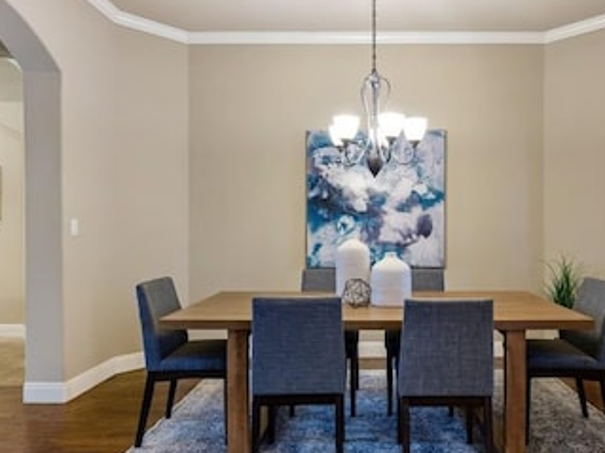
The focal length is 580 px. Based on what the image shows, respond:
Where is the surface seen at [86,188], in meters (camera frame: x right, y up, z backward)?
(-1.53, 0.27, -4.42)

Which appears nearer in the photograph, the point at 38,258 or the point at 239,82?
the point at 38,258

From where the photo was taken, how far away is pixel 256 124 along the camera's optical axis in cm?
520

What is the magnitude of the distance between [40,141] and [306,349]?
2576mm

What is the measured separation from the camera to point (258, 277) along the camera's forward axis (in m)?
5.20

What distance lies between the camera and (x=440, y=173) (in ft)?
16.3

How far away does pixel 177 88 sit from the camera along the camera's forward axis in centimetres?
521

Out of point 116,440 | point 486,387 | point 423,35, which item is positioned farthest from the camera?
point 423,35

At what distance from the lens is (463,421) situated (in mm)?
3380

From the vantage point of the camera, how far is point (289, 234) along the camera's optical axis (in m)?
5.16

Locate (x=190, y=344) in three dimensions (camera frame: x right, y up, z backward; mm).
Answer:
(-625, -675, -3443)

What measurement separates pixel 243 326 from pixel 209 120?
2958mm

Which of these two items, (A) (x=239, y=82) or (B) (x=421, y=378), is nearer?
(B) (x=421, y=378)

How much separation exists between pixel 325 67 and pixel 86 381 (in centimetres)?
313

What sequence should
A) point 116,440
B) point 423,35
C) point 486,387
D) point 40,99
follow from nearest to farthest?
point 486,387 → point 116,440 → point 40,99 → point 423,35

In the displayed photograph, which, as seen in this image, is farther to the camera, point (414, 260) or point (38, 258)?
point (414, 260)

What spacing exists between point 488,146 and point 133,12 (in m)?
3.11

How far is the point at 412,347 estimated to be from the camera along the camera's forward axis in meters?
2.49

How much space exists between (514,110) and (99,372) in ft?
13.1

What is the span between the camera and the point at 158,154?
16.7ft

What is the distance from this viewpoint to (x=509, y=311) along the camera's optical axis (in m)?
2.84

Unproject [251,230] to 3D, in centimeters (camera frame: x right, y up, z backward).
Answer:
(-43, -3, -522)

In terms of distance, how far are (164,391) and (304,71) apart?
2856 mm
